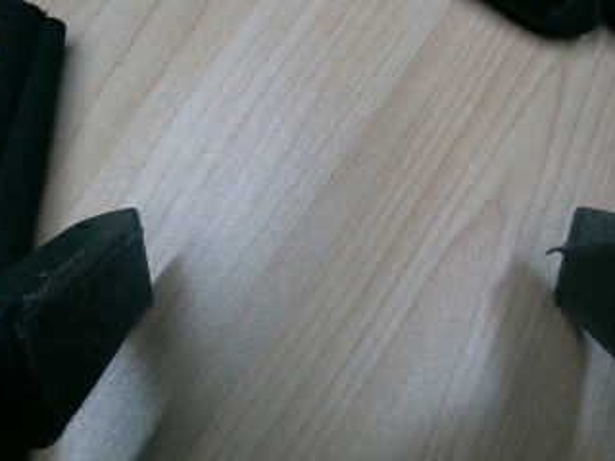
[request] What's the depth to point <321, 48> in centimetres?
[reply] around 12.5 cm
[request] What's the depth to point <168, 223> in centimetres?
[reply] around 10.4 cm
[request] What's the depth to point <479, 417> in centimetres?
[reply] around 8.6 cm
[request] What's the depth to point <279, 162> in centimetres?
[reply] around 11.0 cm
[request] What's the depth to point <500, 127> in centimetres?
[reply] around 11.3 cm
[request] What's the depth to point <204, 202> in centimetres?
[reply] around 10.6 cm
